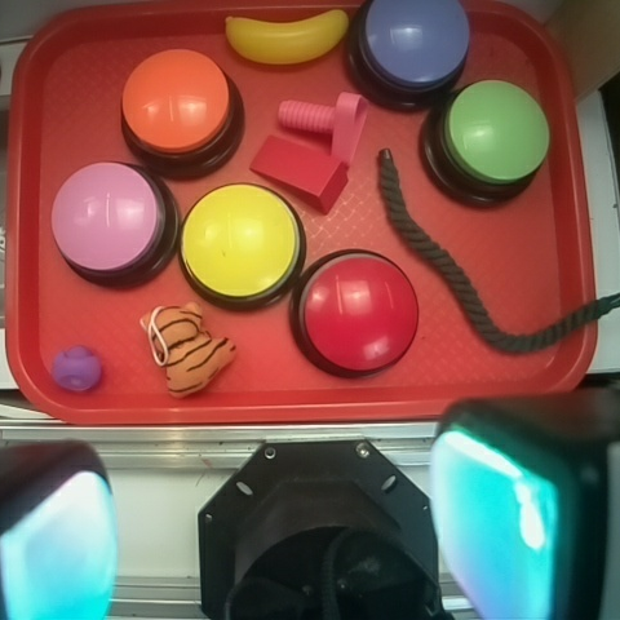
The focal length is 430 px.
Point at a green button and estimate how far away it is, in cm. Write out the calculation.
Pixel: (497, 125)
Edge pixels: (497, 80), (497, 182)
Apparent size = 182 − 80 = 102 px
Real size ≈ 6.5 cm
Depth = focal length × real size ÷ apparent size = 430 × 6.5 ÷ 102 = 27.4 cm
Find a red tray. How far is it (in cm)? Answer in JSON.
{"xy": [523, 251], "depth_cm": 30.2}
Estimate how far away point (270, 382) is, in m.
0.292
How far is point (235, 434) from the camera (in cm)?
28.6
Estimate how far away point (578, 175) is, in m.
0.289
